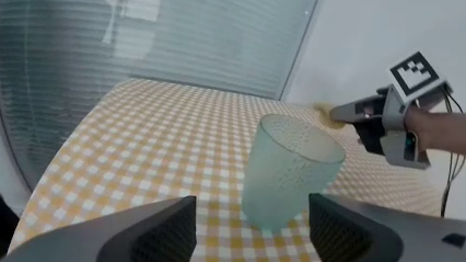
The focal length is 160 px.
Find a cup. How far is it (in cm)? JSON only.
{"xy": [287, 172], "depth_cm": 10.6}
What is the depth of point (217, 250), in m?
0.11
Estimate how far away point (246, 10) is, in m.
0.46
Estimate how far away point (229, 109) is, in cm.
40.1
